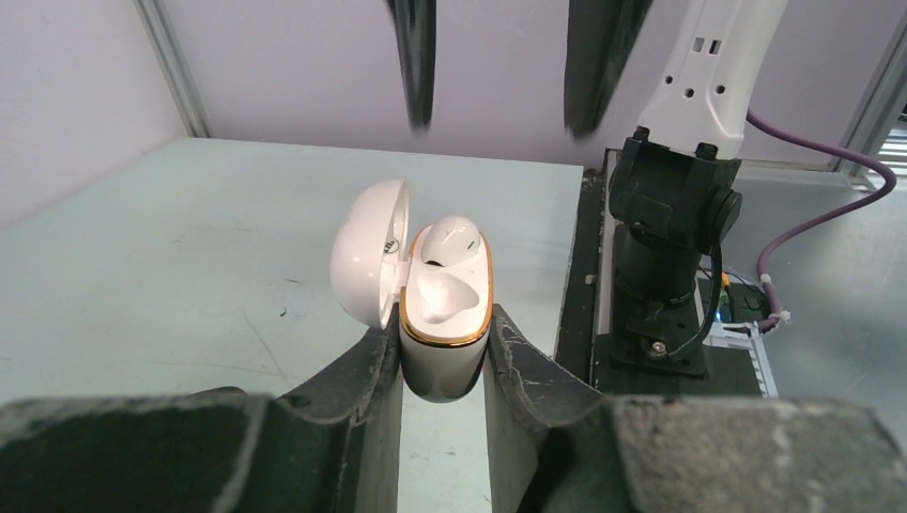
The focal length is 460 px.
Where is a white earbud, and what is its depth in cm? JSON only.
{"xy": [451, 245], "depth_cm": 12.8}
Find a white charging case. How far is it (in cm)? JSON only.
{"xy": [445, 294], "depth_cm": 11.7}
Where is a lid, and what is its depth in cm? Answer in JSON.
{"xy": [367, 255], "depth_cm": 10.2}
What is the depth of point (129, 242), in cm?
54.7
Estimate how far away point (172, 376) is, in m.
0.378
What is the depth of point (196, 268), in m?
0.499
